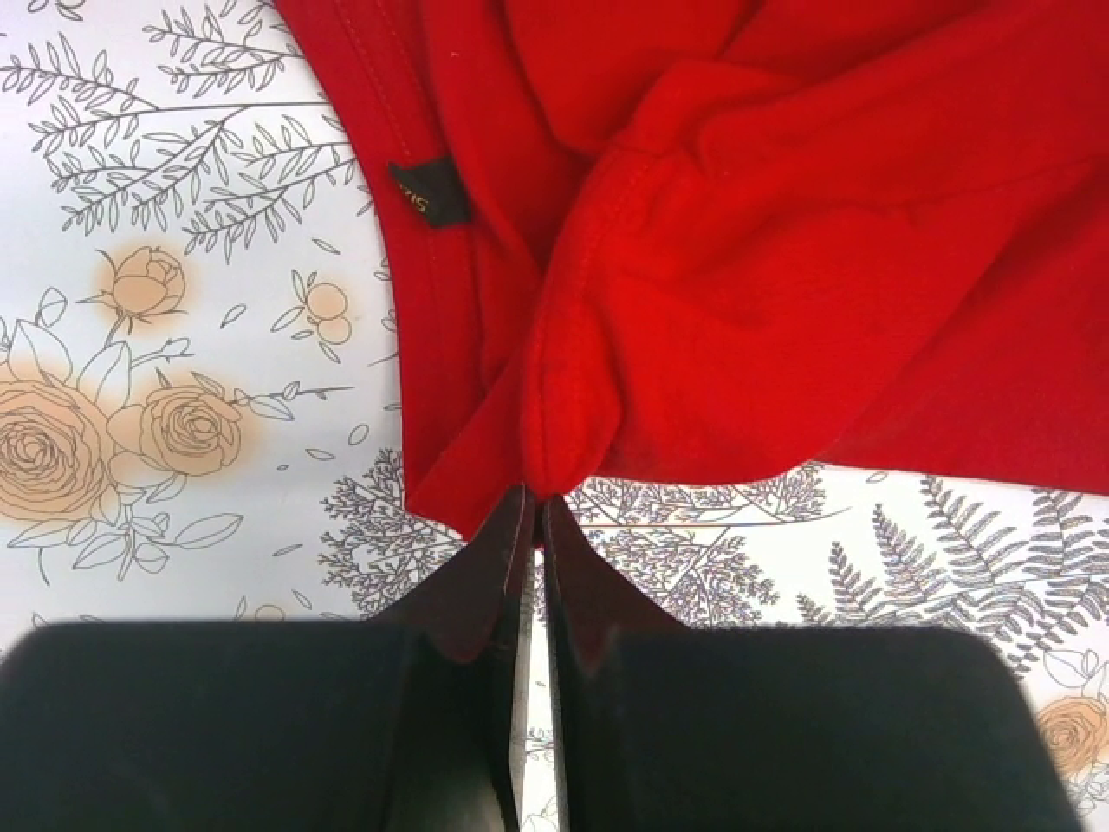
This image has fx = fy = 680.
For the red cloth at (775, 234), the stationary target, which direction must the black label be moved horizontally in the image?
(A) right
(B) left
A
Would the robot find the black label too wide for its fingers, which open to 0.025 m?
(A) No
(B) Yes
A
